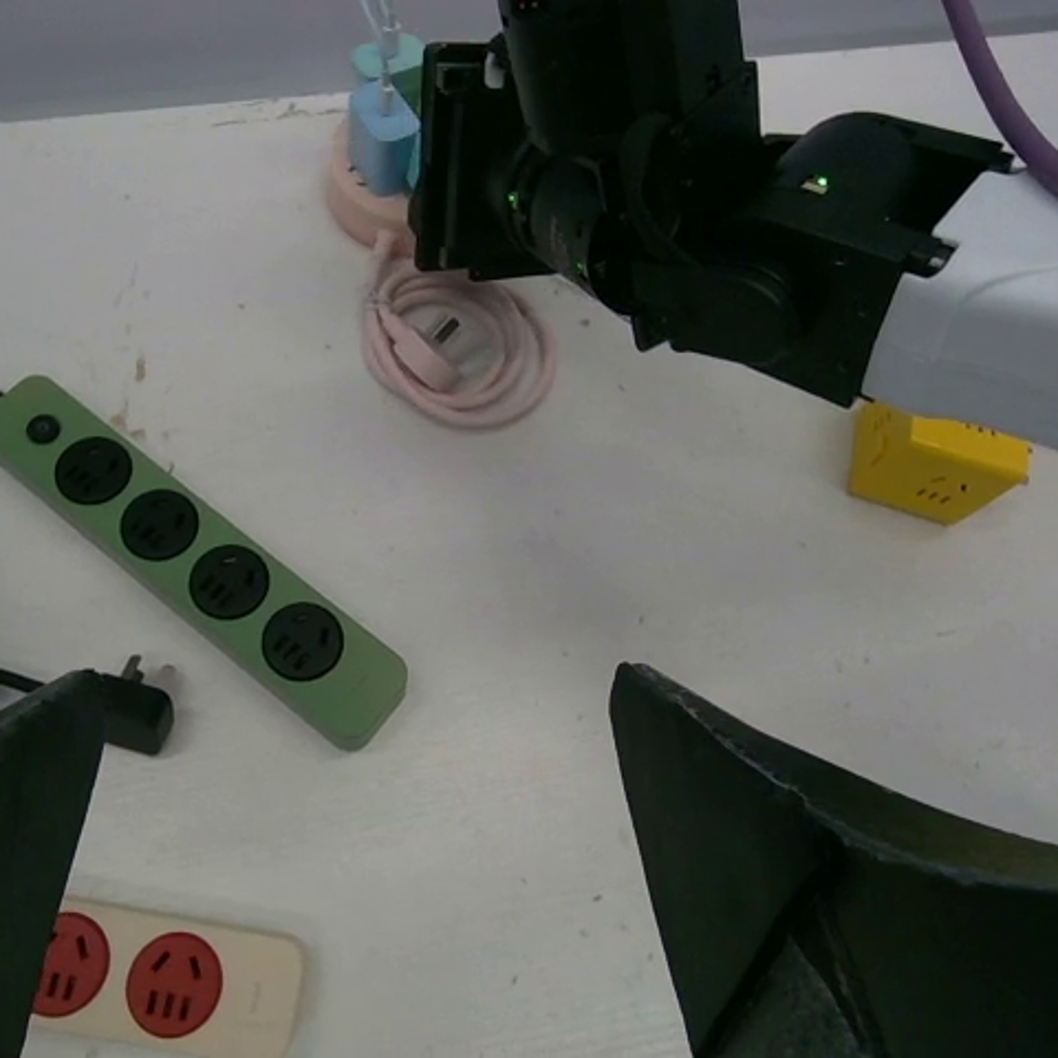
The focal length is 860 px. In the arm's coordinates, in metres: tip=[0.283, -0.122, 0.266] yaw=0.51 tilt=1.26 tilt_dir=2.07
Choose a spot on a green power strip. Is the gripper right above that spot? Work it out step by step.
Green power strip: at (338, 677)
Where the gripper would land: (361, 825)
Gap right in the image ≈ -0.011 m
Gap up in the image ≈ 0.060 m
Image right, in the arm's axes = (cos(yaw), sin(yaw)) = (cos(0.51), sin(0.51)) = (0.873, 0.488)
Image up, in the arm's axes = (-sin(yaw), cos(yaw)) = (-0.488, 0.873)
Move = gap right * image right + gap up * image up = -0.011 * (0.873, 0.488) + 0.060 * (-0.488, 0.873) = (-0.039, 0.047) m
Target = tip + move = (0.283, -0.122) + (-0.039, 0.047) = (0.244, -0.075) m
Length of the move = sqrt((-0.039)^2 + 0.047^2) = 0.061 m
Lined up (within 0.02 m)? 0.061 >= 0.02, so no
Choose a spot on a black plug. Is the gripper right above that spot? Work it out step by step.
Black plug: at (137, 706)
Where the gripper would land: (361, 825)
Gap right in the image ≈ -0.096 m
Gap up in the image ≈ 0.045 m
Image right, in the arm's axes = (cos(yaw), sin(yaw)) = (cos(0.51), sin(0.51)) = (0.873, 0.488)
Image up, in the arm's axes = (-sin(yaw), cos(yaw)) = (-0.488, 0.873)
Move = gap right * image right + gap up * image up = -0.096 * (0.873, 0.488) + 0.045 * (-0.488, 0.873) = (-0.106, -0.008) m
Target = tip + move = (0.283, -0.122) + (-0.106, -0.008) = (0.177, -0.130) m
Length of the move = sqrt((-0.106)^2 + (-0.008)^2) = 0.106 m
Lined up (within 0.02 m)? 0.106 >= 0.02, so no
